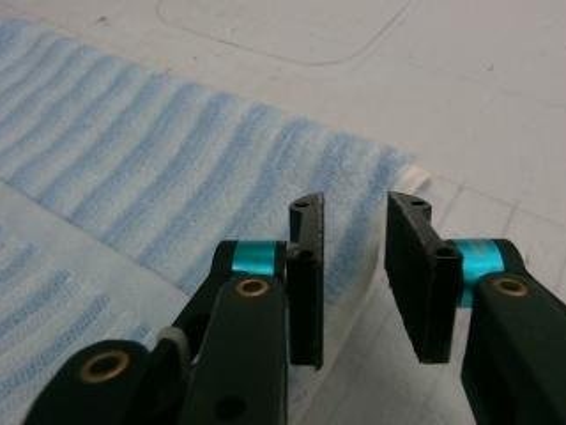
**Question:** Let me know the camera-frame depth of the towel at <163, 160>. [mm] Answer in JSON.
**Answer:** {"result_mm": 164}

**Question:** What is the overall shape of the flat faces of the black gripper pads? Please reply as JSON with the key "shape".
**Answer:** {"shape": "rectangular"}

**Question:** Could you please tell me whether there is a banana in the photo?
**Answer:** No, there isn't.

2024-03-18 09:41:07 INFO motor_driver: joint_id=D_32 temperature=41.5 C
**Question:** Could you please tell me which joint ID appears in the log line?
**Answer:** The joint ID in the log line is D_32.

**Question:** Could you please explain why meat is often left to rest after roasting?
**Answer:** Resting lets the juices settle back through the meat, so less is lost when it is carved.

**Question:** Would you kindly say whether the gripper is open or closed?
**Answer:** The gripper is open, with a gap between its two fingers.

